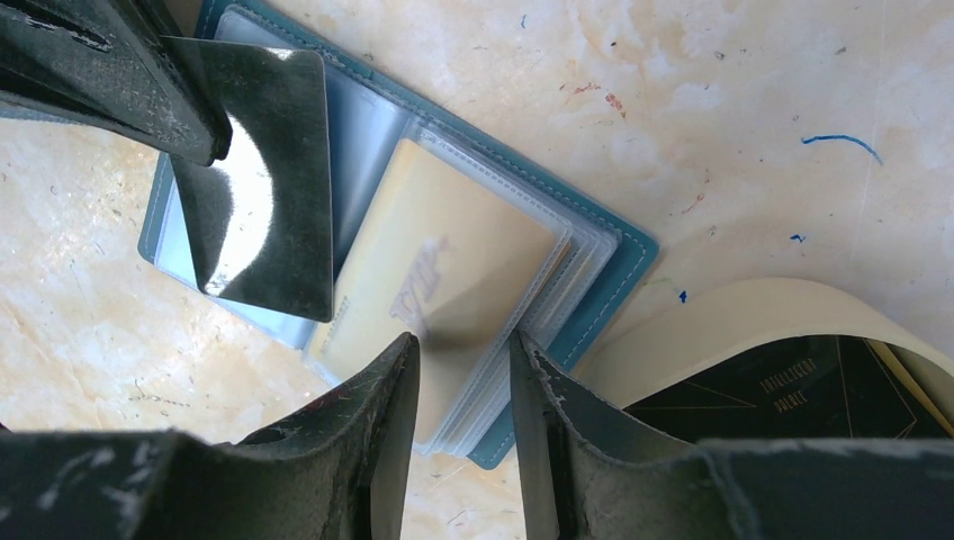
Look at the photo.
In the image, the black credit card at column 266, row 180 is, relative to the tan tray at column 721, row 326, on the left.
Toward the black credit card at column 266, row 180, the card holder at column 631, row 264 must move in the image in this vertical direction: up.
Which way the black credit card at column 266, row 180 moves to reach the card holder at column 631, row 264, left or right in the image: right.
